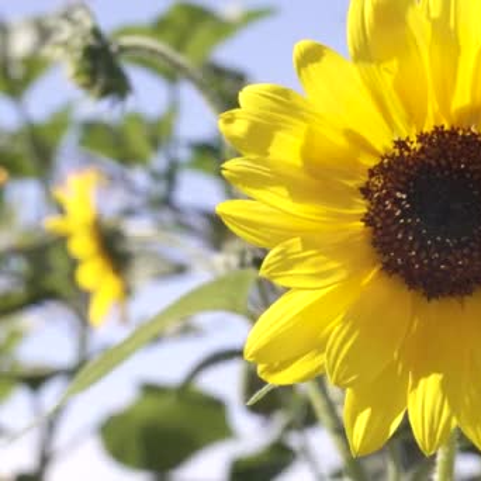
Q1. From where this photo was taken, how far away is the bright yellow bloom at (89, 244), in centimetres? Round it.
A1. It's 100 cm away.

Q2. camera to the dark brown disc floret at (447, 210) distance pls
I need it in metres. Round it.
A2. 0.56 m.

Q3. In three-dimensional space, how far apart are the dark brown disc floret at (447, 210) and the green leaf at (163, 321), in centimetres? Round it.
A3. approx 9 cm

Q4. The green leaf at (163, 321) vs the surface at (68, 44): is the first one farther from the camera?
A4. no

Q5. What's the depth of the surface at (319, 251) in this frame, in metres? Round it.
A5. Around 0.52 m.

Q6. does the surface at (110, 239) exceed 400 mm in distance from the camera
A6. yes

